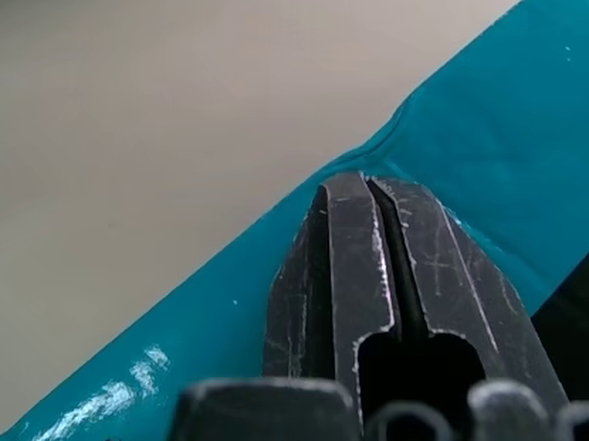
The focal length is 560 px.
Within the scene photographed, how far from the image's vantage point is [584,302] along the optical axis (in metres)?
0.098

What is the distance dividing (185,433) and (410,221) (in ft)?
0.132

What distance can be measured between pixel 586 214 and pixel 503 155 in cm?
2.0

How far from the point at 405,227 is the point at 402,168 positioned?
0.043 metres

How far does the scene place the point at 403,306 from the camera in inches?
2.57

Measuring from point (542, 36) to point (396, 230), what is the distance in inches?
3.15

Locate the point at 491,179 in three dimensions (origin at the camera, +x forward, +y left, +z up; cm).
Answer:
(10.8, -3.9, 0.8)

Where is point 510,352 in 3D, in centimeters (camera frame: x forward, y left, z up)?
(6.1, -2.3, -1.4)

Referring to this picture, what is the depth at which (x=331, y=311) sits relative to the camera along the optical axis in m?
0.063

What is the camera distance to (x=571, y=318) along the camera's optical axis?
0.317ft

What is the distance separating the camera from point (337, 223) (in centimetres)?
7.4

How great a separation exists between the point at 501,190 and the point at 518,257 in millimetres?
14

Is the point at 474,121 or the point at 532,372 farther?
the point at 474,121

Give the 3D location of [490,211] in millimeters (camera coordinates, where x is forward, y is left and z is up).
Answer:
(106, -38, 2)

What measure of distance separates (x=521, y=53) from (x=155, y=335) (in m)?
0.098

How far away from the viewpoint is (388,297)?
0.211 ft

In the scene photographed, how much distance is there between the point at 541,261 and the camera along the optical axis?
0.103 metres

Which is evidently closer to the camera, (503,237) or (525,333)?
(525,333)

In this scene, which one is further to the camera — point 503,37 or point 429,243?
point 503,37

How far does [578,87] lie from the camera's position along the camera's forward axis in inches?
4.53

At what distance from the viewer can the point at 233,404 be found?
5.0 centimetres
